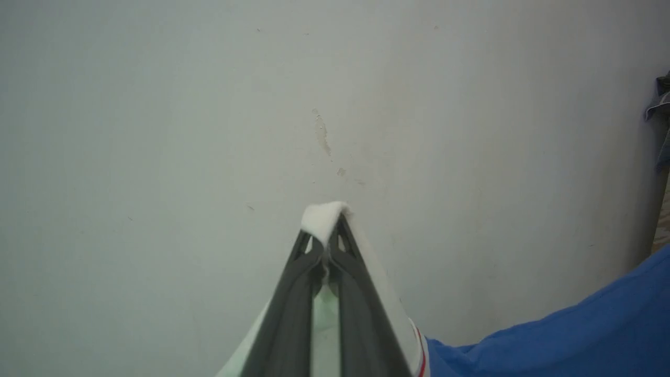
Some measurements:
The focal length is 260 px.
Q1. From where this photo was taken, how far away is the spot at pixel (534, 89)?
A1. 45.0 cm

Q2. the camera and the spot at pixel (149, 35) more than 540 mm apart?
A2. Nope

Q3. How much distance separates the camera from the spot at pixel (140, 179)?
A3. 35.4 cm

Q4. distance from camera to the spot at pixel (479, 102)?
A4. 43.4 cm

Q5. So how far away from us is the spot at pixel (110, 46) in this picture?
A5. 32.7 cm

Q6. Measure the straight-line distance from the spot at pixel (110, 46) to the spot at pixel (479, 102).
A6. 55.2 cm

